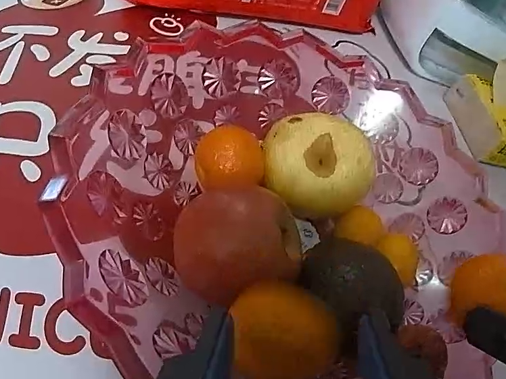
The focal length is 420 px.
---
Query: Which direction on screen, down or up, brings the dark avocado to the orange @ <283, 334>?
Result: down
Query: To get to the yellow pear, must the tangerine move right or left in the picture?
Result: right
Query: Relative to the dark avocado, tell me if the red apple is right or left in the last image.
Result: left
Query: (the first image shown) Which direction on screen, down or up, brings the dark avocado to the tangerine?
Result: up
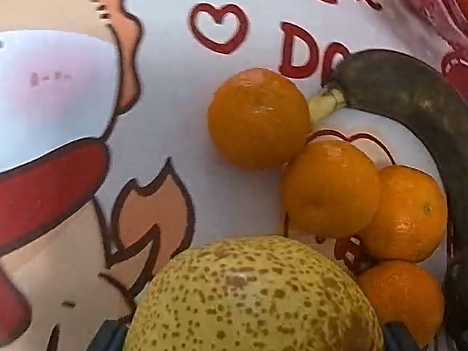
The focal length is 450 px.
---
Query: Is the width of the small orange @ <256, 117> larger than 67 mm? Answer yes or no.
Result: no
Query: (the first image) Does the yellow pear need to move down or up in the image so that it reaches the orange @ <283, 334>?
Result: down
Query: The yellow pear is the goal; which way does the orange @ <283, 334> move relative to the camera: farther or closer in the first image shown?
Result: farther
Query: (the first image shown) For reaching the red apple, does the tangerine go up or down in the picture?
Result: down
